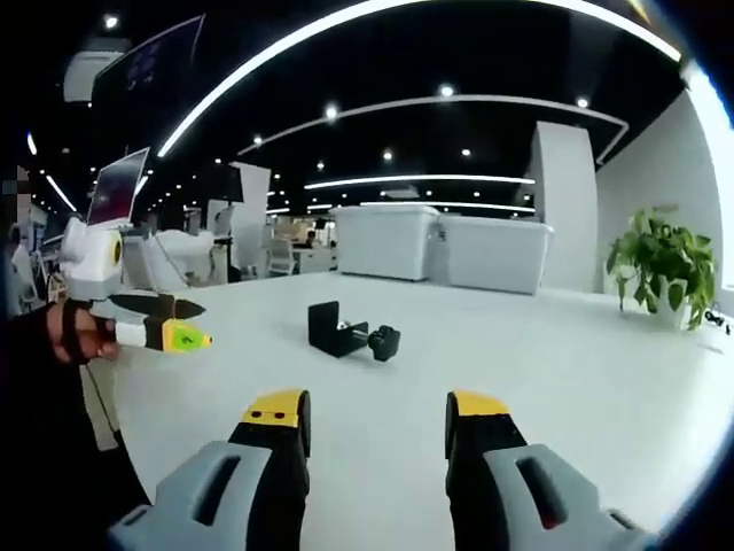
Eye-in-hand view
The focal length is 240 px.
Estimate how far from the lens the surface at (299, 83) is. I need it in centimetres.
223.5

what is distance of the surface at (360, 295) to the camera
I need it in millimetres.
606

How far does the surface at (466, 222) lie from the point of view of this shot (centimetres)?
76.4

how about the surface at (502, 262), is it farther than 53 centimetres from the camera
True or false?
True

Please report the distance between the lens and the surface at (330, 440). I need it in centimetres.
13.1

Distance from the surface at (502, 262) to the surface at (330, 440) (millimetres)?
774

